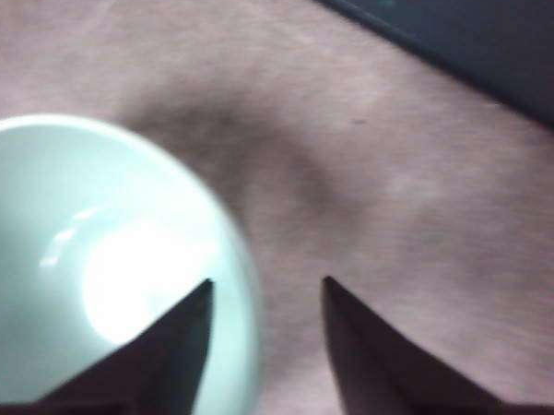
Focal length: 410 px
Q: Figure out whether the teal bowl at (94, 231) lies left or right of the hand.
(A) right
(B) left
A: B
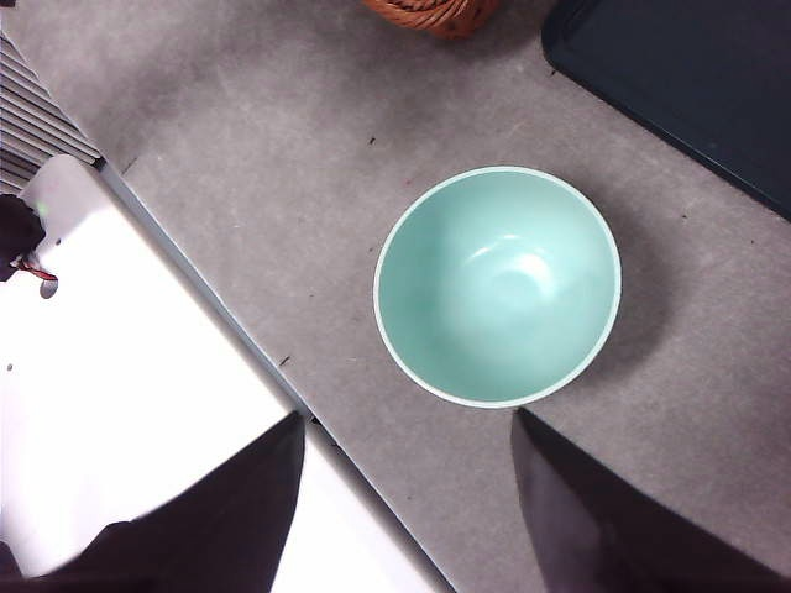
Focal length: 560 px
Q: Figure out whether the teal bowl at (498, 278) lies left or right of the hand.
(A) left
(B) right
A: B
